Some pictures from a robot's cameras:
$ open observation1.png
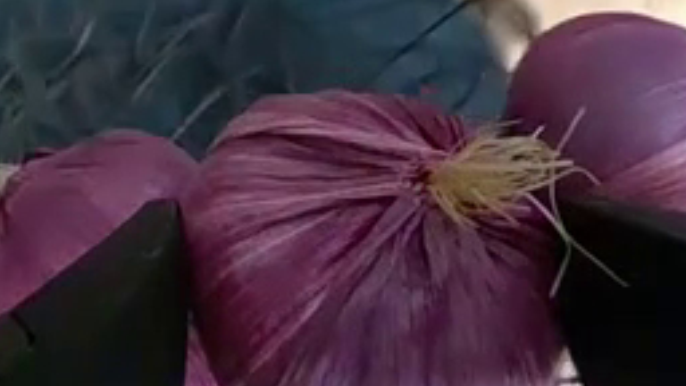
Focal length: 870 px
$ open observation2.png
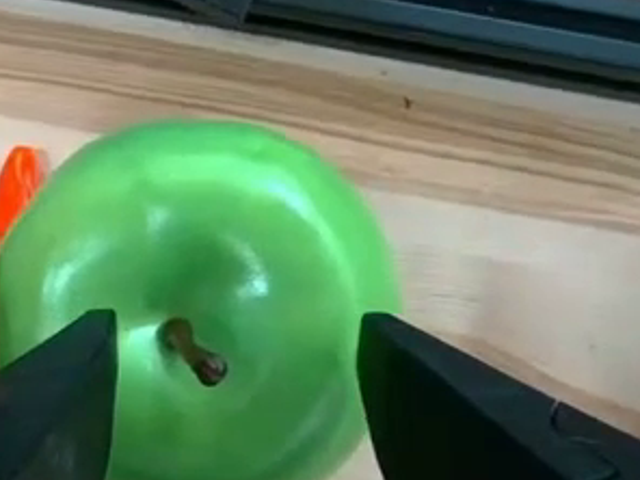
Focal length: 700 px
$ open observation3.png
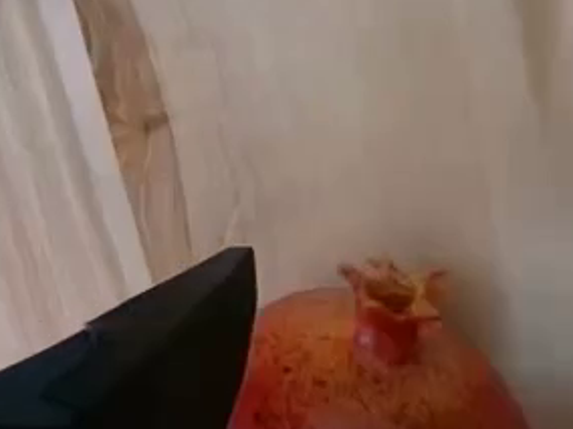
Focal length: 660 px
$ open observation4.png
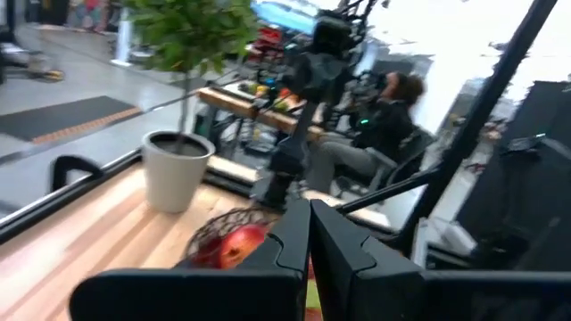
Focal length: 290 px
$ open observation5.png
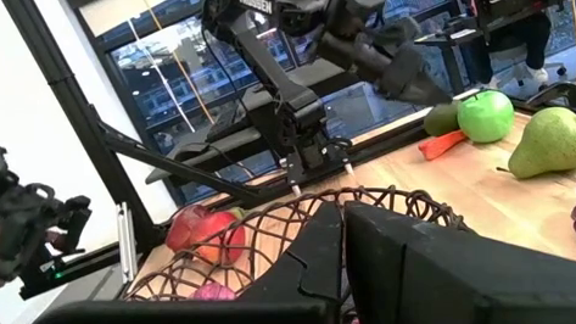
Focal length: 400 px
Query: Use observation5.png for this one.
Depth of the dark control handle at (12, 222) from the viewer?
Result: Approx. 56.9 centimetres.
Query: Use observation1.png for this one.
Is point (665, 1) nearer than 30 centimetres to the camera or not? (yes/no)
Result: No.
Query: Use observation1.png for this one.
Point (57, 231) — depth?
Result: Approx. 11.5 centimetres.
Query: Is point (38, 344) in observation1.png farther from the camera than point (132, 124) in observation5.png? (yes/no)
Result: No.
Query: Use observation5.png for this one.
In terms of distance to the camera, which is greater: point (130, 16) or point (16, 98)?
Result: Point (130, 16).
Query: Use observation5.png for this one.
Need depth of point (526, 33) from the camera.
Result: Approx. 272.5 centimetres.
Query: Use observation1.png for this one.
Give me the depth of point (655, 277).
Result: Approx. 8.5 centimetres.
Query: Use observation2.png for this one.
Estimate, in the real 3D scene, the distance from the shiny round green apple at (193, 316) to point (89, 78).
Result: Approx. 10.7 centimetres.
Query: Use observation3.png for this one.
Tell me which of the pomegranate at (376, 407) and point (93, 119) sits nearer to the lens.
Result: The pomegranate at (376, 407).
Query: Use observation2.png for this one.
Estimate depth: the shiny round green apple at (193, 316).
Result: Approx. 11.8 centimetres.
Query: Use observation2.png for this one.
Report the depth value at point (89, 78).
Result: Approx. 19.4 centimetres.
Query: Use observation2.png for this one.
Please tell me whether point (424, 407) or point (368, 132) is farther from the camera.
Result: Point (368, 132).
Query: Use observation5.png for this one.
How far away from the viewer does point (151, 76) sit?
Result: Approx. 366.8 centimetres.
